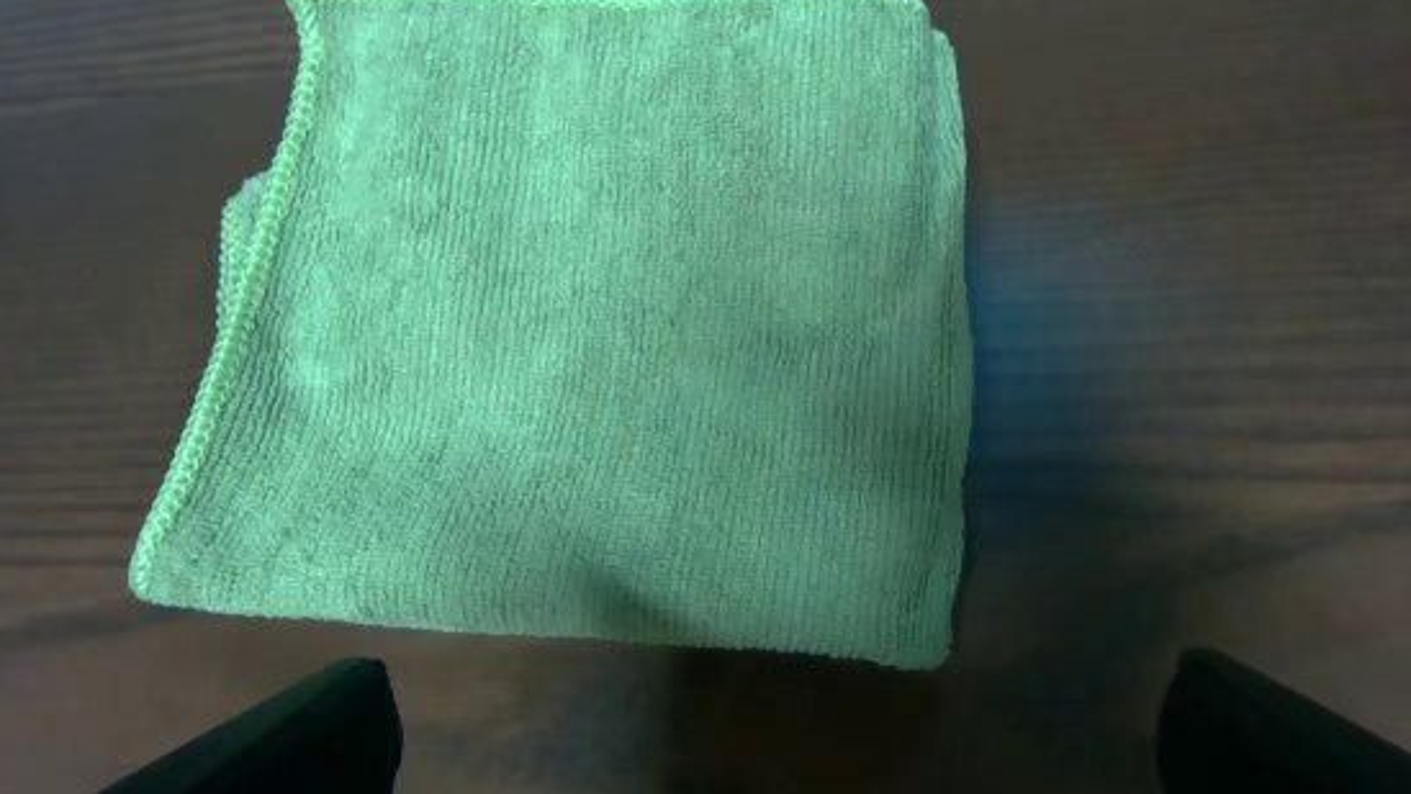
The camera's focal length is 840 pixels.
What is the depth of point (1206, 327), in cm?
19.5
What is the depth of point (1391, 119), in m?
0.215
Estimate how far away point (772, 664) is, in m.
0.174
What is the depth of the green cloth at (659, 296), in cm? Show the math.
Actual size ≈ 15.1 cm
Edges: (221, 261), (964, 321)
Size in pixels = √((964 − 221)² + (321 − 261)²) = 745 px
Distance = focal length × actual size ÷ size in pixels = 840 × 15.1 ÷ 745 = 17.0 cm
